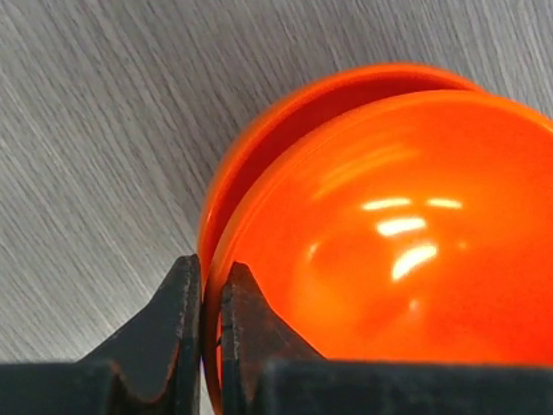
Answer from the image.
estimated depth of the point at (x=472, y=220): 16.9 cm.
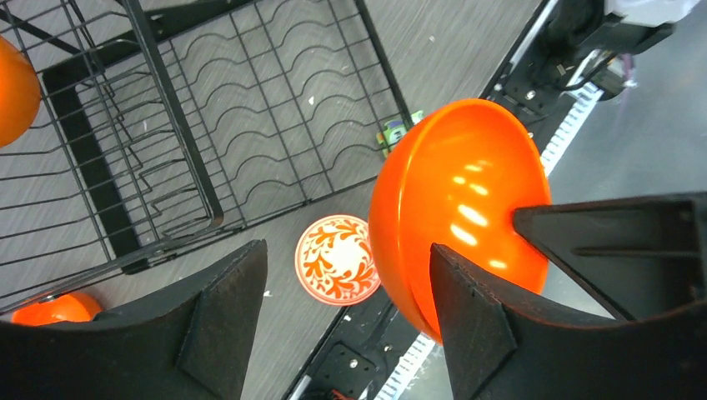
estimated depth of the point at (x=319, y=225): 46.2 cm.
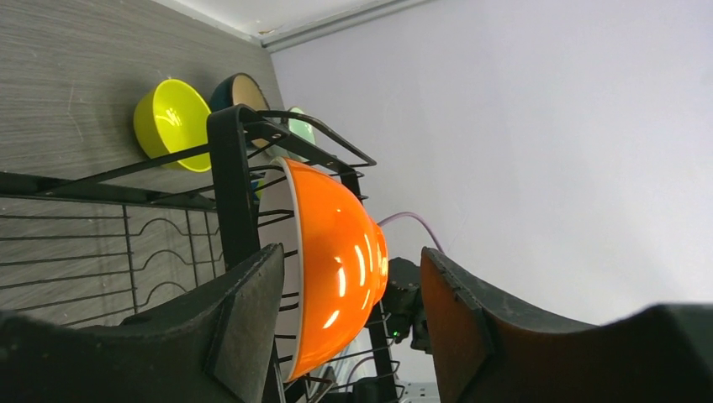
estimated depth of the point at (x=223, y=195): 16.0 cm.
